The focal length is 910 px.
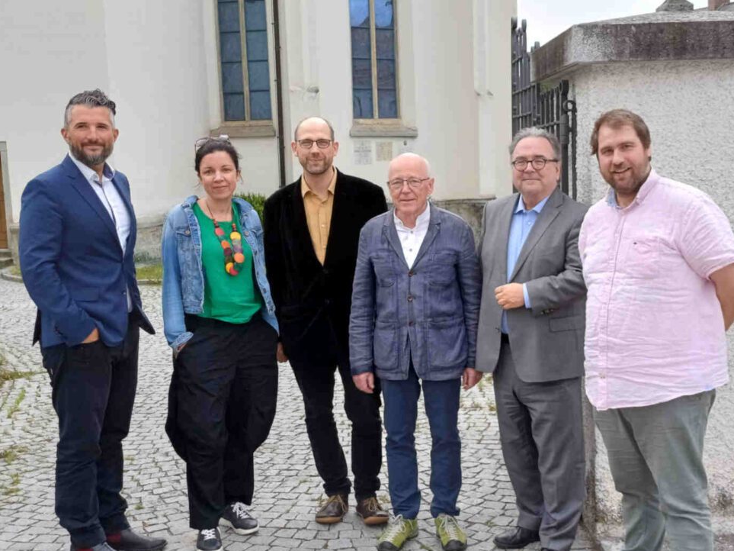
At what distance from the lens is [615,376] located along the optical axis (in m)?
3.22

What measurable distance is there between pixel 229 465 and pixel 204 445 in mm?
320

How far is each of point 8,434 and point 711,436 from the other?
16.3 ft

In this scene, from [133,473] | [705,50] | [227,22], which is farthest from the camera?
[227,22]

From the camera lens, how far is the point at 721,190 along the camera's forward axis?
3949 millimetres

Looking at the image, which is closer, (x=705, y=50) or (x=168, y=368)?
(x=705, y=50)

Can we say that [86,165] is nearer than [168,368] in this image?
Yes

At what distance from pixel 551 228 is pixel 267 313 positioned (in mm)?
1456

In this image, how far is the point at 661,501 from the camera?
3235mm

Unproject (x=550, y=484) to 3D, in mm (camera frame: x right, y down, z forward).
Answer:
(803, 914, 3952)

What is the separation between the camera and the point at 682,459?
10.4ft

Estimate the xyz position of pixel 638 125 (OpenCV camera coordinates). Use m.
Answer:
(0.94, -0.52, 3.12)

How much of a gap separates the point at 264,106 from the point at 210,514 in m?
17.1

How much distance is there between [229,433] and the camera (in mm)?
4610

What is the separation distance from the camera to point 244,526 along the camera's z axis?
465 cm

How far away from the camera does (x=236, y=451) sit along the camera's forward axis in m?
4.64

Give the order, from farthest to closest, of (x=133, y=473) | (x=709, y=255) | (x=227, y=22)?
(x=227, y=22), (x=133, y=473), (x=709, y=255)

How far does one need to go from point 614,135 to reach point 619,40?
932mm

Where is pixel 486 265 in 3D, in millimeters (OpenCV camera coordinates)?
(538, -46, 4085)

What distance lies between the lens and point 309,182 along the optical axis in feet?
14.8

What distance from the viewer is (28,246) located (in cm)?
394

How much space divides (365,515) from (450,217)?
5.25ft

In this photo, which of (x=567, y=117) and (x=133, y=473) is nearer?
(x=567, y=117)
